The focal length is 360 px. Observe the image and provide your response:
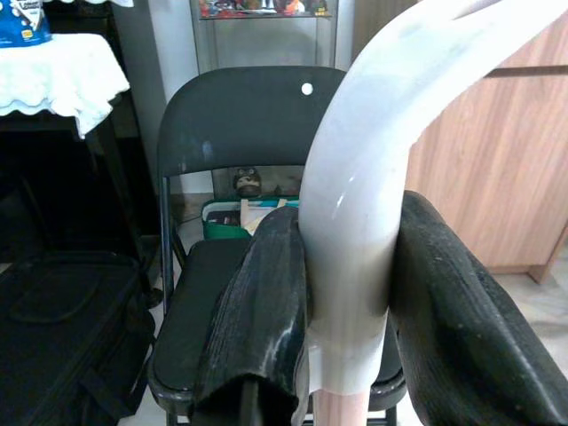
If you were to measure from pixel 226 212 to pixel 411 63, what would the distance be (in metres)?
1.122

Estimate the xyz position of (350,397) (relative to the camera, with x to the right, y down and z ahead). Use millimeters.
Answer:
(19, 55, 104)

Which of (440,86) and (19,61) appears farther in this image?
(19,61)

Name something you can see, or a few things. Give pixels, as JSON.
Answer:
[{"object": "black folding chair", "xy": [240, 132]}]

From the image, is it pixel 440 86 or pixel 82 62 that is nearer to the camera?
pixel 440 86

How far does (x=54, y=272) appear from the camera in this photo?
92.8cm

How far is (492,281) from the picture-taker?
62 mm

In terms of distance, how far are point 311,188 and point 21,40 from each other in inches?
36.91

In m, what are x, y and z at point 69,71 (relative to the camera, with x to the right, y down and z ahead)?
(-0.419, -0.267, 0.693)

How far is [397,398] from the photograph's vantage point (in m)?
0.494

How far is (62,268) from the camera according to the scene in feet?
3.085

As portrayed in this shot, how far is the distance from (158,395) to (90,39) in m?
0.768

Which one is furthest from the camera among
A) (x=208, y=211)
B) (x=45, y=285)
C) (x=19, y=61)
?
(x=208, y=211)

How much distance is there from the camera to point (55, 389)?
66.9 cm

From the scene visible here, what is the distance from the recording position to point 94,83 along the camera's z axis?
0.755 meters

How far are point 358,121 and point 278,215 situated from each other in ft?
0.098

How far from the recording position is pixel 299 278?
63 mm

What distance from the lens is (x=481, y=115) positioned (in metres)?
0.875
